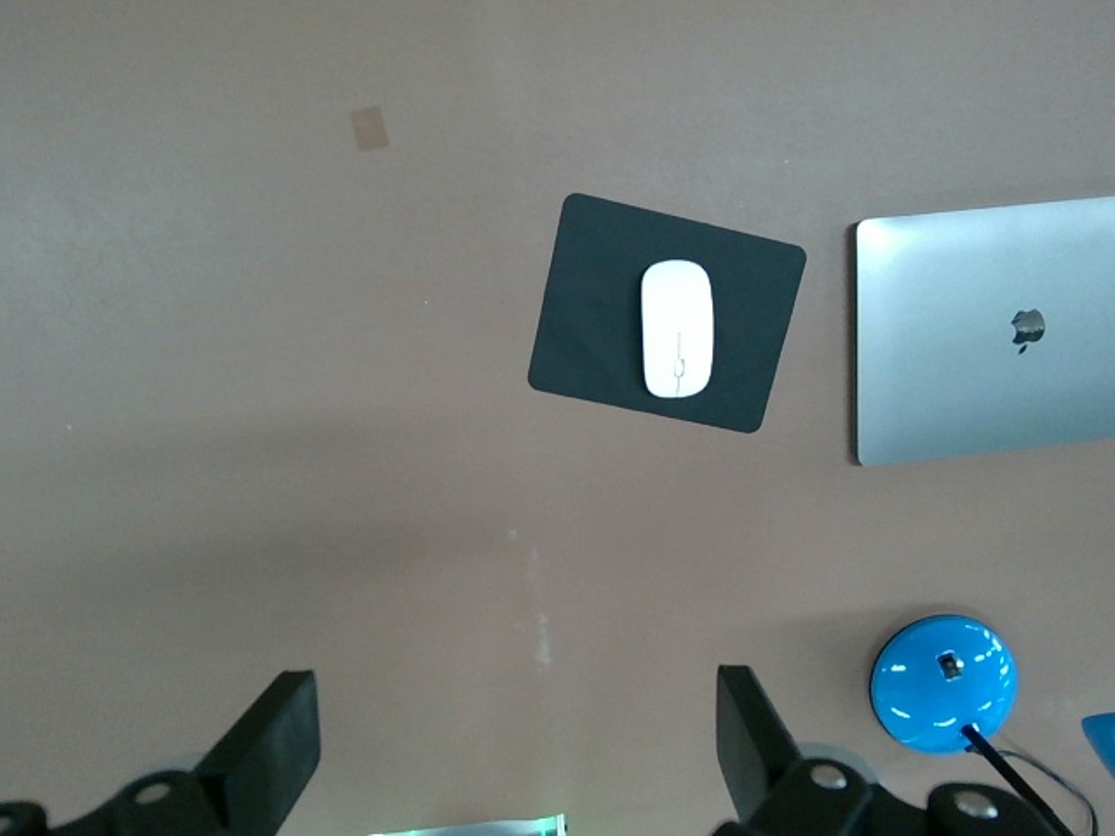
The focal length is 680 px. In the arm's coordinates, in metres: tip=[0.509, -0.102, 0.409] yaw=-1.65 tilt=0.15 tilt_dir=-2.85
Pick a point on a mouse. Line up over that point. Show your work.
Mouse: pixel (675, 286)
Going straight down, the gripper lands at: (523, 387)
Error right in the image ≈ 0.125 m
Error up in the image ≈ 0.083 m
Image right, in the arm's axes = (cos(yaw), sin(yaw)) = (cos(-1.65), sin(-1.65)) = (-0.079, -0.997)
Image up, in the arm's axes = (-sin(yaw), cos(yaw)) = (0.997, -0.079)
Move = error right × image right + error up × image up = 0.125 × (-0.079, -0.997) + 0.083 × (0.997, -0.079) = (0.073, -0.131) m
Goal = tip + move = (0.509, -0.102) + (0.073, -0.131) = (0.582, -0.233) m
Distance to move = √(0.073² + (-0.131)²) = 0.150 m
Lined up before the move (within 0.02 m)? 0.150 ≥ 0.02, so no
